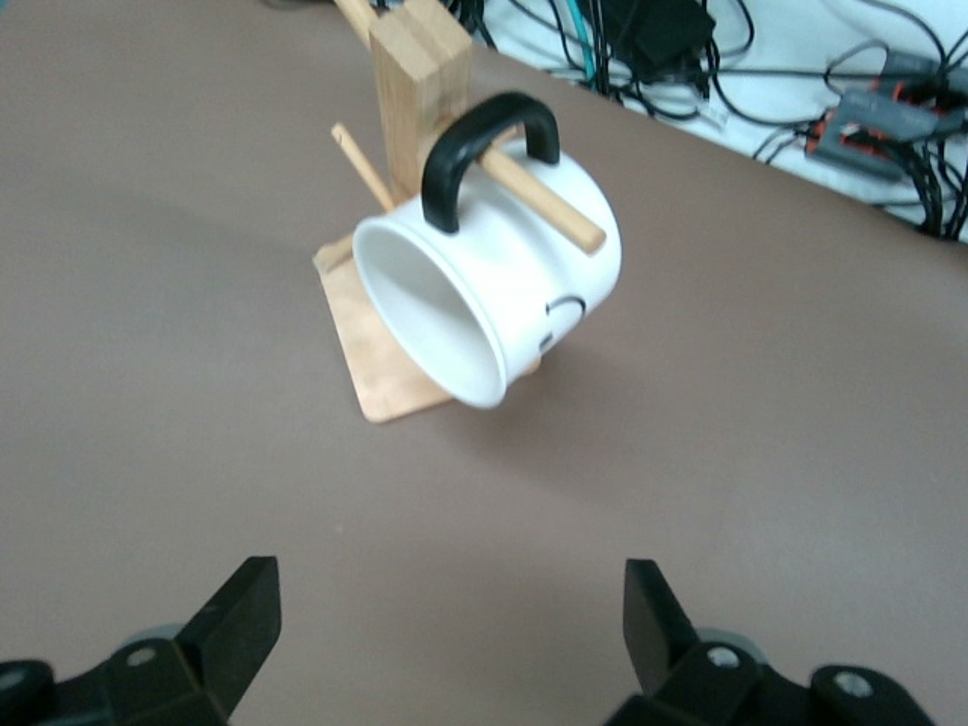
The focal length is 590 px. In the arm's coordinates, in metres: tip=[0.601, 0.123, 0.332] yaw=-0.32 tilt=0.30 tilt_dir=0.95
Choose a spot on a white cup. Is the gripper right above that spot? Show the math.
White cup: pixel (478, 298)
Spot straight below the gripper: (442, 524)
Error right in the image ~ 0.011 m
Error up in the image ~ 0.096 m
Image right, in the arm's axes = (cos(yaw), sin(yaw)) = (cos(-0.32), sin(-0.32)) = (0.949, -0.315)
Image up, in the arm's axes = (-sin(yaw), cos(yaw)) = (0.315, 0.949)
Move = error right * image right + error up * image up = 0.011 * (0.949, -0.315) + 0.096 * (0.315, 0.949) = (0.041, 0.088) m
New position = tip + move = (0.601, 0.123) + (0.041, 0.088) = (0.642, 0.211) m
Length of the move = sqrt(0.041**2 + 0.088**2) = 0.097 m
Lined up (within 0.02 m)? 0.097 >= 0.02, so no
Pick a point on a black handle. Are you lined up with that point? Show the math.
Black handle: pixel (492, 117)
Spot straight below the gripper: (442, 524)
Error right in the image ~ 0.014 m
Error up in the image ~ 0.153 m
Image right, in the arm's axes = (cos(yaw), sin(yaw)) = (cos(-0.32), sin(-0.32)) = (0.949, -0.315)
Image up, in the arm's axes = (-sin(yaw), cos(yaw)) = (0.315, 0.949)
Move = error right * image right + error up * image up = 0.014 * (0.949, -0.315) + 0.153 * (0.315, 0.949) = (0.061, 0.141) m
New position = tip + move = (0.601, 0.123) + (0.061, 0.141) = (0.662, 0.264) m
Length of the move = sqrt(0.061**2 + 0.141**2) = 0.154 m
Lined up (within 0.02 m)? 0.154 >= 0.02, so no
